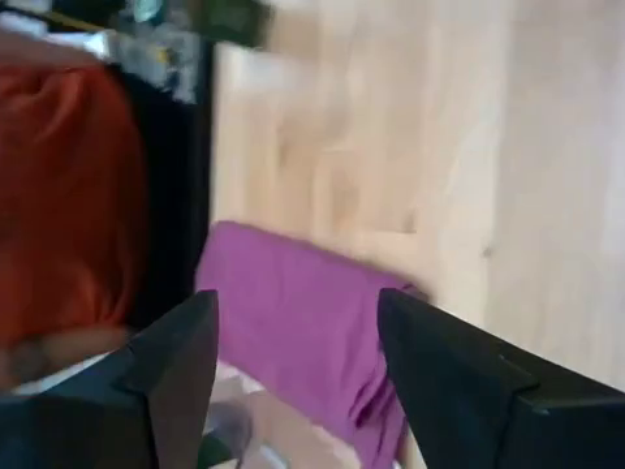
Input: Is the purple cloth near (297, 292) within a radius of 500 millimeters around the gripper fingertips? True or false?
Output: true
